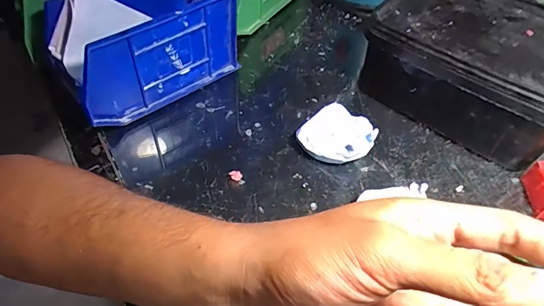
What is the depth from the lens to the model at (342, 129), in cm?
33.3
